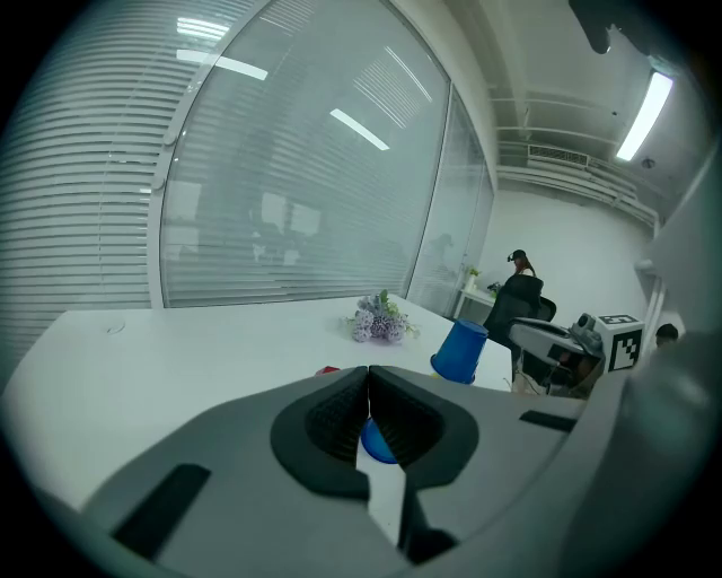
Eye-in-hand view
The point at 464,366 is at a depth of 7.9 inches.
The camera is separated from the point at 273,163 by 14.1 inches.
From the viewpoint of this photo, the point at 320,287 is 23.6 inches away.
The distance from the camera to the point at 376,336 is 16.8 inches.
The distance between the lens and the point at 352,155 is 19.6 inches.
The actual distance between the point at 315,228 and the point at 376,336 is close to 14.6 inches.
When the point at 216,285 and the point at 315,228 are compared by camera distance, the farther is the point at 315,228.
